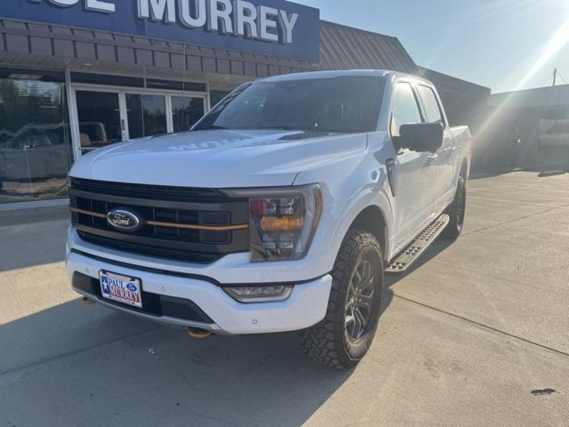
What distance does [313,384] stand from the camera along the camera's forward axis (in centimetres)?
270

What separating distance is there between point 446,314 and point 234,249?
2.24 metres

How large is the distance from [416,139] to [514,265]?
8.76 feet

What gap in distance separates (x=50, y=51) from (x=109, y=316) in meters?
5.34

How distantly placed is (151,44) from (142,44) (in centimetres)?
19

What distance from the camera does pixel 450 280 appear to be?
4477 millimetres

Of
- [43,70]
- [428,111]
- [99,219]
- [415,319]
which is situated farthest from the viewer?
[43,70]

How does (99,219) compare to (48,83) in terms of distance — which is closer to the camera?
(99,219)

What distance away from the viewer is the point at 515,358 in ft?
9.73

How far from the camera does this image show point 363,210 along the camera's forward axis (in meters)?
2.85

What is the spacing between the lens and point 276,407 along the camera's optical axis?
2490 mm

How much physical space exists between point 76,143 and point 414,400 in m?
8.49

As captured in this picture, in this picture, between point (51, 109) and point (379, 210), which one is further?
point (51, 109)

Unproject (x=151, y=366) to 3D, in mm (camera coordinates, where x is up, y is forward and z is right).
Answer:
(-1021, 2918, -884)

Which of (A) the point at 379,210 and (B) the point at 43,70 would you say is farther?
(B) the point at 43,70

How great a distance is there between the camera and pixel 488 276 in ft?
15.2

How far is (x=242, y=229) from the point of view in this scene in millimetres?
2252

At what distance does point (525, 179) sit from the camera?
48.9 ft

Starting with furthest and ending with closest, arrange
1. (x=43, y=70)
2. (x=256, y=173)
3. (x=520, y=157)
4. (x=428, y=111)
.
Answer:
1. (x=520, y=157)
2. (x=43, y=70)
3. (x=428, y=111)
4. (x=256, y=173)

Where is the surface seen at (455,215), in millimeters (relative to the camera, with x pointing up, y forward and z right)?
(-25, 6043, 2354)

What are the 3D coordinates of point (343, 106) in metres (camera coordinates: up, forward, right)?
(0.87, 3.59, 0.49)

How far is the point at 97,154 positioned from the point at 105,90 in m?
7.10

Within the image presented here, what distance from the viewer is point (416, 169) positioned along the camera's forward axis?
12.5ft
